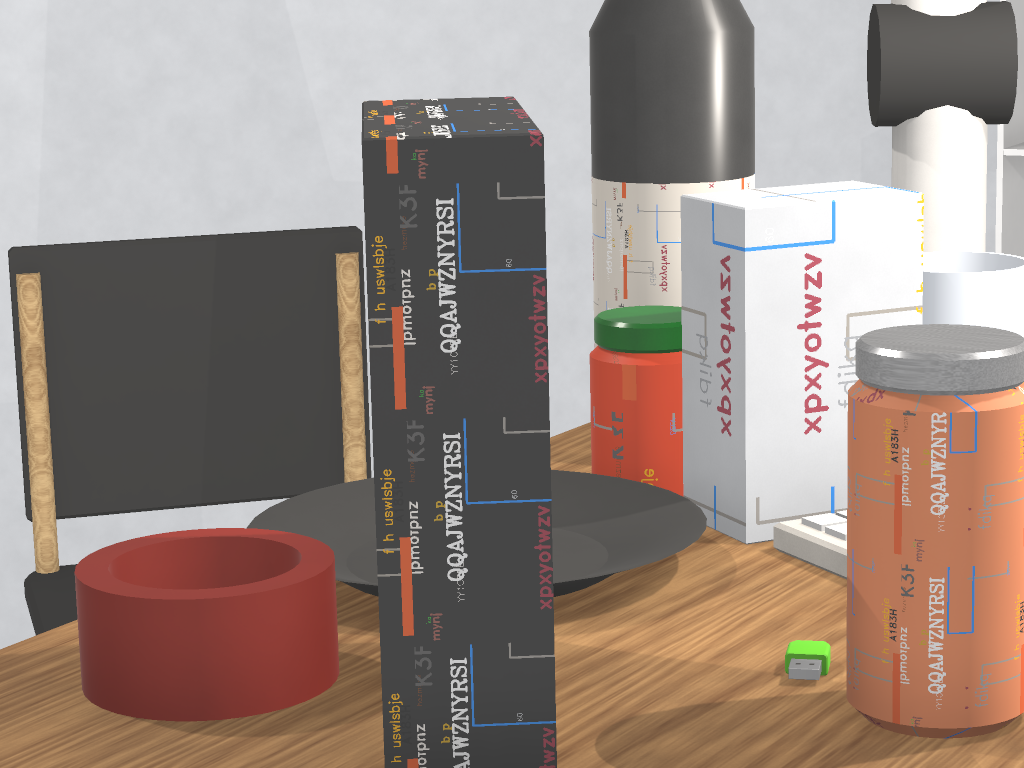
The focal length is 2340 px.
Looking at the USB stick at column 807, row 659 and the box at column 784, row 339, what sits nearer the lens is the USB stick.
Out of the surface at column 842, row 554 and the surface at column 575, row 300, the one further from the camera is the surface at column 575, row 300.
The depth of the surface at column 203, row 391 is 2.82m.
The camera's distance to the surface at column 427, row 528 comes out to 0.81m.
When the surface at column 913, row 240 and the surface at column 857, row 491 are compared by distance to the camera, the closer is the surface at column 857, row 491.
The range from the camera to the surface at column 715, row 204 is 1.10m.
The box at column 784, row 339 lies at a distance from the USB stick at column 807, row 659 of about 0.22m.
